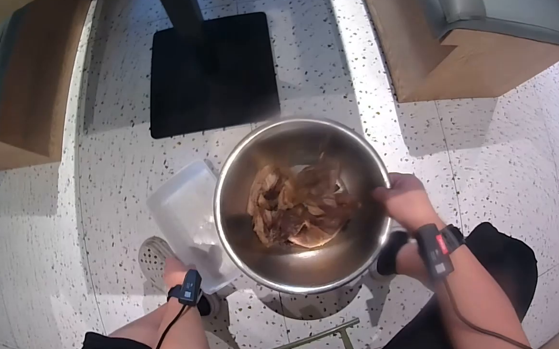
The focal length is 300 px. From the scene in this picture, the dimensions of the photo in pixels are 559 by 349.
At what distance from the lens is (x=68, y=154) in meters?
0.807

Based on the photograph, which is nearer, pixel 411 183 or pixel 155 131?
pixel 411 183

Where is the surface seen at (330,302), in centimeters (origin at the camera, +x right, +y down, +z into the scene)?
(13.9, 35.7, 76.0)

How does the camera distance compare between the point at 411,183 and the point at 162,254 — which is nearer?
the point at 411,183

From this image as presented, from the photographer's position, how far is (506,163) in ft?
2.647

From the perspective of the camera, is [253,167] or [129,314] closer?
[253,167]

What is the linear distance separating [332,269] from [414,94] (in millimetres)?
568

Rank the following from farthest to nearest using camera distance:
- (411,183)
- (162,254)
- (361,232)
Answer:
(162,254)
(361,232)
(411,183)

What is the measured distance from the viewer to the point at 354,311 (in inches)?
29.78

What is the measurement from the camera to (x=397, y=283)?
2.519ft

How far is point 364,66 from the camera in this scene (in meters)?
0.851

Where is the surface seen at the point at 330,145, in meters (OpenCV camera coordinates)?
(0.100, -0.057, 0.578)

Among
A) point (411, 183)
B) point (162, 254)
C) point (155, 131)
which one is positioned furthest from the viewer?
point (155, 131)

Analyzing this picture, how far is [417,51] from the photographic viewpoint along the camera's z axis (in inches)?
27.12

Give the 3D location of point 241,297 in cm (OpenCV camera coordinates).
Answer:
(-10.6, 33.5, 75.6)

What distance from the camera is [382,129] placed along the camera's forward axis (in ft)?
2.700

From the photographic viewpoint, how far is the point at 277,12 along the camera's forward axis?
873 millimetres

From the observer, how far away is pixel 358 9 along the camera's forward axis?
2.869 ft

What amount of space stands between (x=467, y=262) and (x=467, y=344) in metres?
0.109

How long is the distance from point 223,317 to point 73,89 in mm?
914

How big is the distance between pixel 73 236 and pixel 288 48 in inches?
35.89

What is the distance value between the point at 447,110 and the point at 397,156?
0.255 m

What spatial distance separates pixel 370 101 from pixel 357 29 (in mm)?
261
